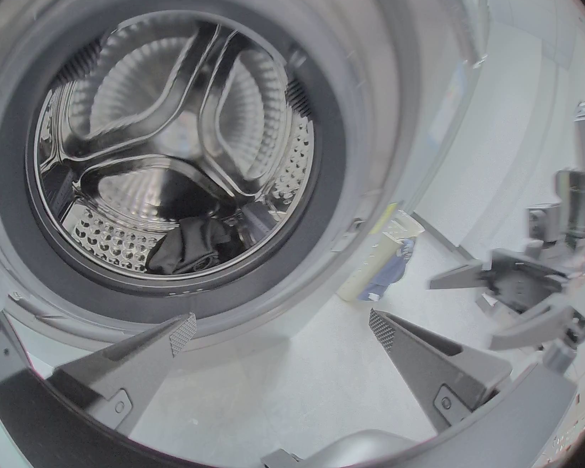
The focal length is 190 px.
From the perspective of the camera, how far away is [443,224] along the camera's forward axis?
1766 mm

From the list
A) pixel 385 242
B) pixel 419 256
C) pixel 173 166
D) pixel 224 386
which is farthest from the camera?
pixel 419 256

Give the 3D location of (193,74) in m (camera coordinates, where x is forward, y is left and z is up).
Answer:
(0.222, 0.166, 0.273)

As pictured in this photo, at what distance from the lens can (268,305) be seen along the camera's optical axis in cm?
26.6

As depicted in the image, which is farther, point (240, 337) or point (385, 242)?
point (385, 242)

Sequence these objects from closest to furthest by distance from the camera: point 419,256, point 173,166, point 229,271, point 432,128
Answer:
point 432,128, point 229,271, point 173,166, point 419,256

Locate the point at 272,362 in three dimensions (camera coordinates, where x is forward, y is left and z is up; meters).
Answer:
(0.468, 0.050, -0.369)

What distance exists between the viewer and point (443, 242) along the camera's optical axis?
5.908ft

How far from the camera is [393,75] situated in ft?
0.345

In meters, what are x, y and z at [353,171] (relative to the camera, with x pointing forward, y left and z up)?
(0.158, -0.055, 0.055)

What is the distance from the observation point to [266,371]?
0.442 metres

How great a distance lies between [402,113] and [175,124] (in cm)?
34.6

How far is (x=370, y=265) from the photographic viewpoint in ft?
1.988

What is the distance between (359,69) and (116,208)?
0.474m

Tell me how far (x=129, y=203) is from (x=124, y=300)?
26.3cm

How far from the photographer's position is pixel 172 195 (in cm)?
36.2

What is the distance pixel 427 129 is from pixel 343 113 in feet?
0.454

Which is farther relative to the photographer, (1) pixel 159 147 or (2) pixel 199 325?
(1) pixel 159 147

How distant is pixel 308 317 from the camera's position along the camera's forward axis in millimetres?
440

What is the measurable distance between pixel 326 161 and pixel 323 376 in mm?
591

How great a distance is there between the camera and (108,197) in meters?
0.278

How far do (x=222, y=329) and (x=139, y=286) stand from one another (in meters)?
0.133
